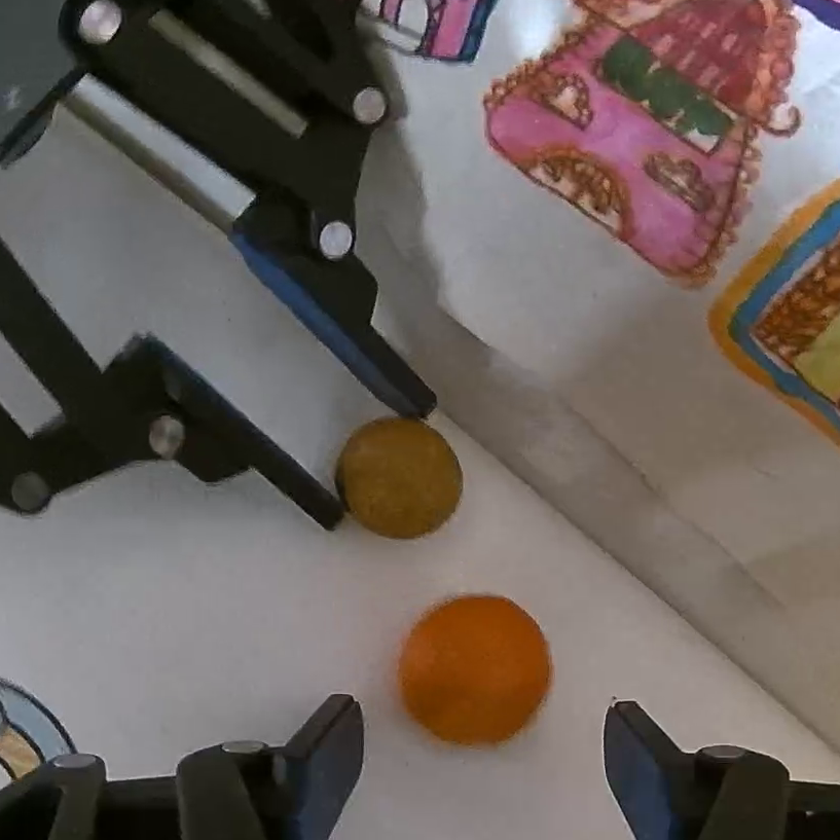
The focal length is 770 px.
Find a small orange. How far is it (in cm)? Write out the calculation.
Location: (476, 668)
Edge pixels: (398, 669), (551, 669)
Apparent size = 551 − 398 = 153 px
Actual size ≈ 3.3 cm
Depth = focal length × actual size ÷ apparent size = 770 × 3.3 ÷ 153 = 16.6 cm
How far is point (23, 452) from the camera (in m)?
0.114
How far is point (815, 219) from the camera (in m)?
0.099
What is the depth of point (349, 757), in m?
0.124
